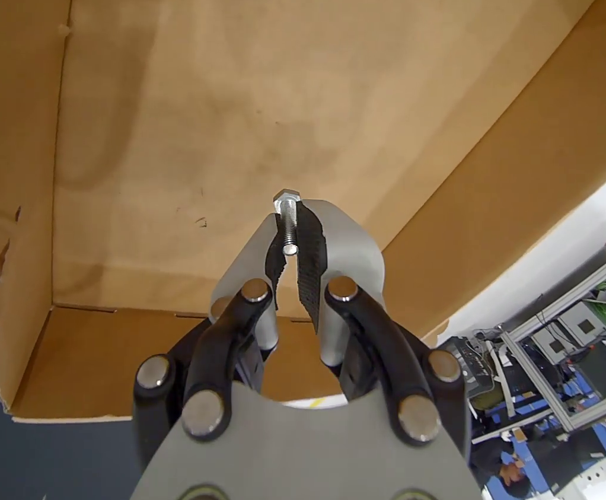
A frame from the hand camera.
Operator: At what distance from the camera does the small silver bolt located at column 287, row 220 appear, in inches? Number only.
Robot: 4.9
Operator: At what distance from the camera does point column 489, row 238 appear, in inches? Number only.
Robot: 6.2
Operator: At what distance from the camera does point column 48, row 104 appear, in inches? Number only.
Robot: 3.6
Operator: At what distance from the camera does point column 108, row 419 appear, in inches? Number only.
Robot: 6.2
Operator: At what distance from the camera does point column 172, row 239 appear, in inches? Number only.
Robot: 6.4
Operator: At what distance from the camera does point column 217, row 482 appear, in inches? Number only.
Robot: 2.2
